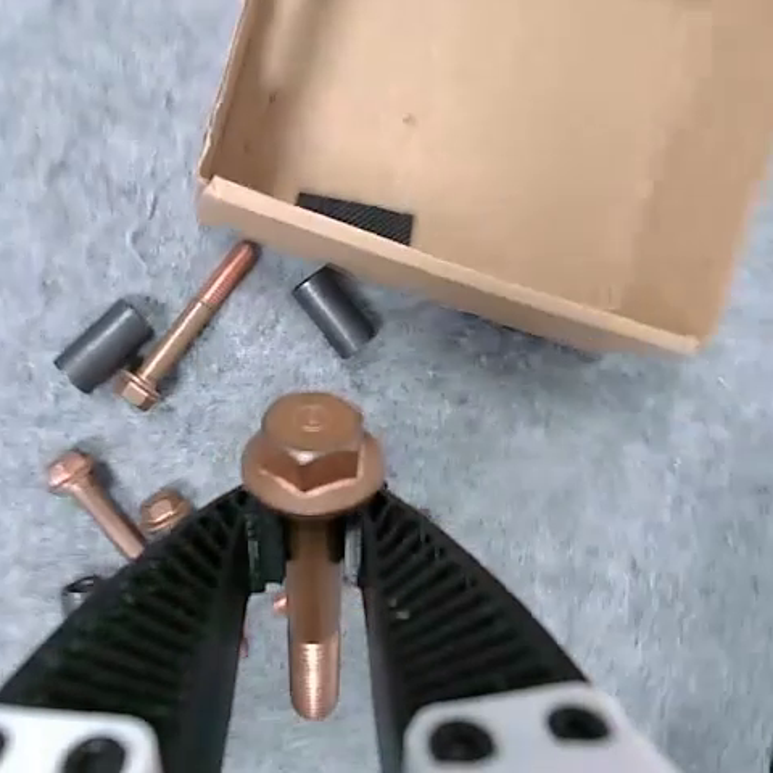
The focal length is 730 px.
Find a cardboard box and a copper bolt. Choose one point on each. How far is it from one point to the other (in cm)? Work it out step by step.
Cardboard box: pixel (570, 145), depth ~ 32.0 cm
Copper bolt: pixel (137, 385), depth ~ 27.1 cm
Difference in the image plane ~ 20.4 cm
Depth difference = 32.0 - 27.1 = 4.9 cm
Total distance = sqrt(difference in the image plane**2 + depth difference**2) = sqrt(20.4**2 + 4.9**2) = 21.0 cm
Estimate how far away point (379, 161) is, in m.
0.303
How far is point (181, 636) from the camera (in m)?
0.090
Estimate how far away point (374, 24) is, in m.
0.299
